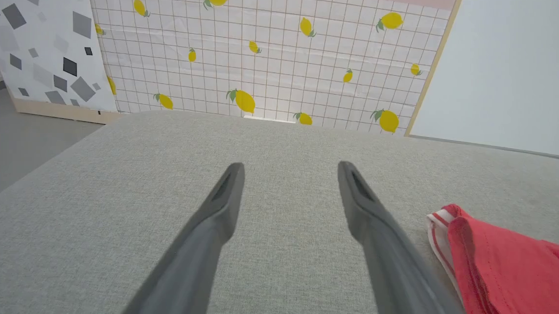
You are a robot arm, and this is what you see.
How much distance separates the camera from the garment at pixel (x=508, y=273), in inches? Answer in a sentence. The garment at pixel (x=508, y=273) has a depth from the camera of 7.0 inches.
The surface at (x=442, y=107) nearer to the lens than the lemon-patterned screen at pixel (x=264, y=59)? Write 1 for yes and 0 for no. 0
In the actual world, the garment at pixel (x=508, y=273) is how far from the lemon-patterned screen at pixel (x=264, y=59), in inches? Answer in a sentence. The vector from the garment at pixel (x=508, y=273) to the lemon-patterned screen at pixel (x=264, y=59) has a length of 34.4 inches.
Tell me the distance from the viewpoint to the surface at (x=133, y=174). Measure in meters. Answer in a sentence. The surface at (x=133, y=174) sits 0.301 meters from the camera.
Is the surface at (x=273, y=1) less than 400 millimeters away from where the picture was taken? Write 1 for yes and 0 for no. 0
